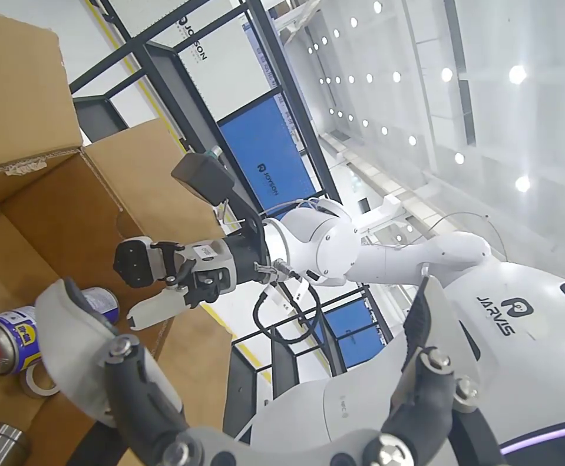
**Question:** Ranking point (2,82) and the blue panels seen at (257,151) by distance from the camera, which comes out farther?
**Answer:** blue panels seen at (257,151)

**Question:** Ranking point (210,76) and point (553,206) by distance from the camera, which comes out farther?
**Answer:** point (553,206)

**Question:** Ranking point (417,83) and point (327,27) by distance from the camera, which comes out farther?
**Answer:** point (327,27)

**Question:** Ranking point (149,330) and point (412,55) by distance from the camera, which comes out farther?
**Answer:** point (412,55)

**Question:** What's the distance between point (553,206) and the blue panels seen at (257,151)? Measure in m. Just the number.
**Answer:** 4.79

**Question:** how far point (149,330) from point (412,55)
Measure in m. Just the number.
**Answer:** 6.80

